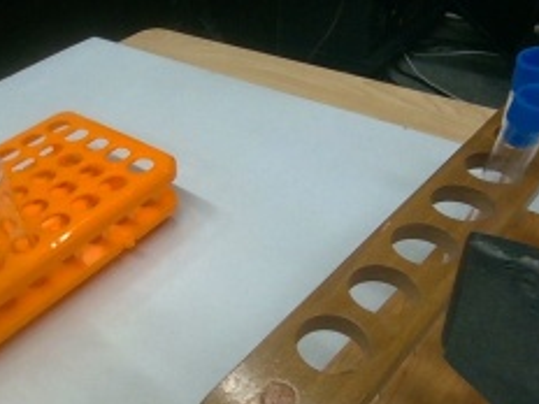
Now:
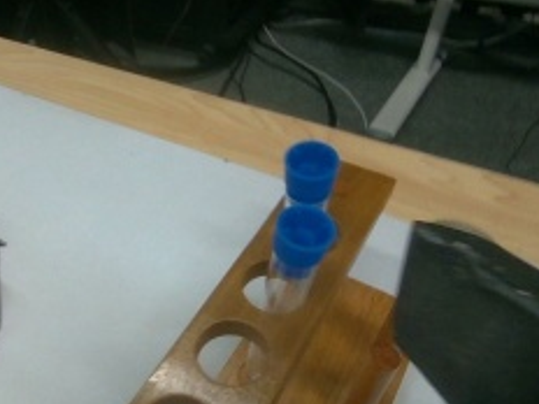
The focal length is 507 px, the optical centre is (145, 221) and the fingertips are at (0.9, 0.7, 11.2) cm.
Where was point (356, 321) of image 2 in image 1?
out of view
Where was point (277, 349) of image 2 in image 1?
[501, 202]
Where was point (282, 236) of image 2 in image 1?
[521, 101]
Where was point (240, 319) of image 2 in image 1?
[466, 184]
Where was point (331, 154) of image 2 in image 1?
out of view
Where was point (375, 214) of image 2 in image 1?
out of view
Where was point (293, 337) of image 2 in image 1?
[515, 197]
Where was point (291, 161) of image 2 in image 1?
[524, 59]
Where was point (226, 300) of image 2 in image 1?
[451, 173]
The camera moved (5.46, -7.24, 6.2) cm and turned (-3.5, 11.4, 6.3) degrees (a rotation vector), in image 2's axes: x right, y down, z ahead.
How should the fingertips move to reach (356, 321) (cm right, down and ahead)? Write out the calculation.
Match in image 1: out of view, so can't triangulate
Depth ≈ 23.9 cm
Right of the camera = (x − centre x) × depth ÷ focal length = (356 − 145) × 23.9 ÷ 507 = 9.9 cm
Down from the camera = (y − centre y) × depth ÷ focal length = (321 − 221) × 23.9 ÷ 507 = 4.7 cm
From the fingertips = (right, down, depth) − fingertips = (9.9, 4.7, 23.9) − (0.9, 0.7, 11.2) = (9.0, 4.0, 12.7) cm
Is that point where the fingertips would close? no
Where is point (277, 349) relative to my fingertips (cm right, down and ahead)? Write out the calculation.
Match in image 1: (501, 202)
Lens distortion: small
Corrected for the turn = (501, 202) rotated by (3.5, -11.4, -6.3) degrees = (364, 145)
Parallax in y = 145 − 349 = -204 px
Pixels from centre = 145 − 221 = -76 px
Depth = (focal length × move down − pixels from centre × move ahead) ÷ parallax = (507 × (-7.24) − (-76) × 6.2) ÷ (-204) = (-3670.68 − (-471.2)) ÷ (-204) = -3199.48 ÷ (-204) = 15.7 cm
Right of the camera = (x − centre x) × depth ÷ focal length = (277 − 145) × 15.7 ÷ 507 = 4.1 cm
Down from the camera = (y − centre y) × depth ÷ focal length = (349 − 221) × 15.7 ÷ 507 = 4.0 cm
From the fingertips = (right, down, depth) − fingertips = (4.1, 4.0, 15.7) − (0.9, 0.7, 11.2) = (3.2, 3.3, 4.5) cm
Is that point where the fingertips would close? no
